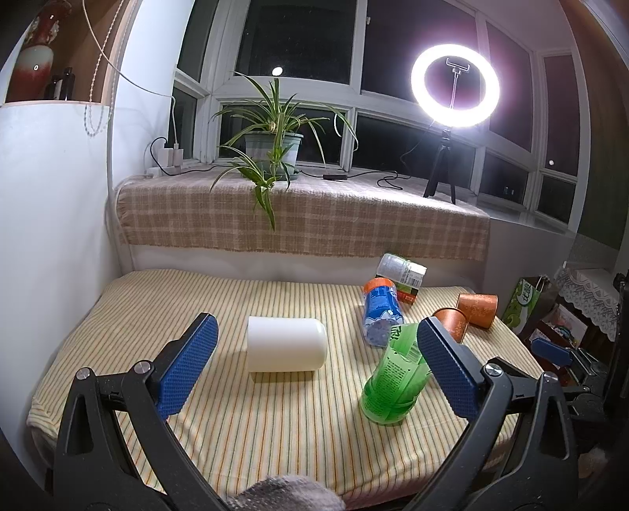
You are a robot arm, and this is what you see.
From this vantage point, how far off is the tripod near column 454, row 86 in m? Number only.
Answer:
0.474
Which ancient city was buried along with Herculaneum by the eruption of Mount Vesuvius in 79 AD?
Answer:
The ancient Roman city of Pompeii was buried in that eruption.
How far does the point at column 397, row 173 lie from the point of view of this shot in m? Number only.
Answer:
1.282
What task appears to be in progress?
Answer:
The gripper appears to be about to pick up one of the items lying on the striped cloth.
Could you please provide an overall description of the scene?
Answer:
A two-jawed gripper with blue pads is positioned before a surface covered with a striped cloth, on which several containers and other objects are lying. Behind it, a potted plant and a lit lamp stand on a cloth-covered window ledge. The windows are dark, which suggests that it is night outside.
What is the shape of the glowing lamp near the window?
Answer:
A ring
